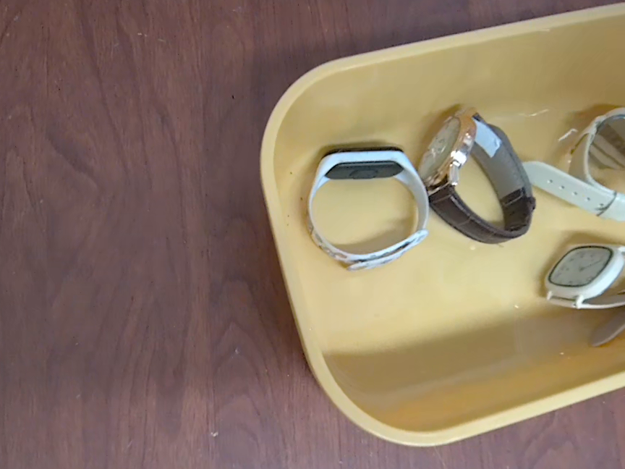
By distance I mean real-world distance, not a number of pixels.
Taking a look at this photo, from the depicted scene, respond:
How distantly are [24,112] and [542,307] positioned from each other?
12.14 inches

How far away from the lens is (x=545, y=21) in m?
0.27

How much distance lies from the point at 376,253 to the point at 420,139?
0.07m

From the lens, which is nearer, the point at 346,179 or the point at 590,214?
the point at 346,179

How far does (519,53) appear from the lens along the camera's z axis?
0.898 feet

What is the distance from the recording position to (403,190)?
0.960 feet

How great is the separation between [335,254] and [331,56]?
4.58 inches

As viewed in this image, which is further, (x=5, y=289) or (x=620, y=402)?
(x=620, y=402)

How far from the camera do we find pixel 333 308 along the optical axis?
26.6cm

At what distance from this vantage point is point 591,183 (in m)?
0.29

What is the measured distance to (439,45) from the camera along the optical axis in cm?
24.8

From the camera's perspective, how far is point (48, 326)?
0.23 meters

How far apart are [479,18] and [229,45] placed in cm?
15.9

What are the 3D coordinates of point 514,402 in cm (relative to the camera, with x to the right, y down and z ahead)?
(9.6, 7.6, 23.2)

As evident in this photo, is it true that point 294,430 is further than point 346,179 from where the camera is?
No

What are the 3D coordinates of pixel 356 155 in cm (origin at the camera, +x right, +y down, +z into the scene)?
(2.2, -3.8, 27.5)

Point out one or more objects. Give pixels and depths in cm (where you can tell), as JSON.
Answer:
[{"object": "square cream watch", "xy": [602, 280], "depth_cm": 26.6}, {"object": "round white watch", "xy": [602, 164], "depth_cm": 31.9}, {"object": "white band", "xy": [365, 205]}, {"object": "brown-strap watch", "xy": [477, 182], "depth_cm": 30.4}]

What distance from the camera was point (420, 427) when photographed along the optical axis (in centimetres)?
21.6
